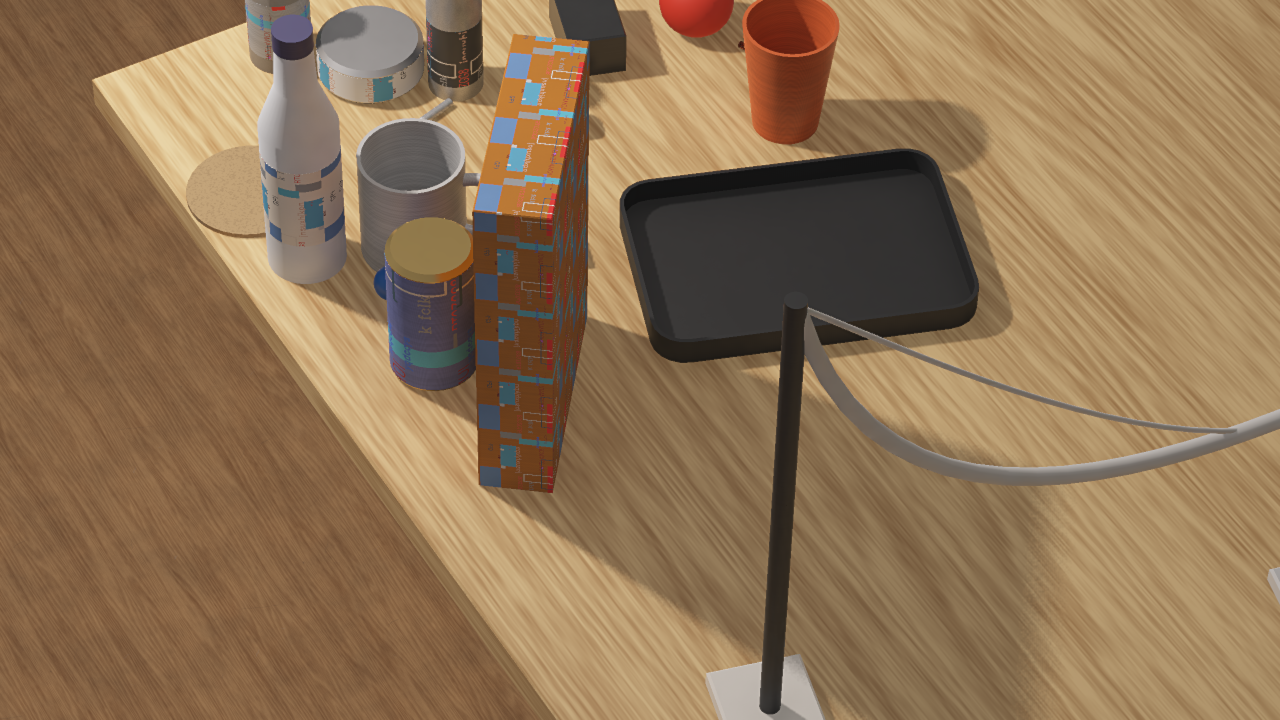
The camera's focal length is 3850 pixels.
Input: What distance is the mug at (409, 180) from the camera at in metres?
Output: 2.93 m
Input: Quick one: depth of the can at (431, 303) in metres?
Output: 2.75 m
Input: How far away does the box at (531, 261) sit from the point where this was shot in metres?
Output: 2.59 m
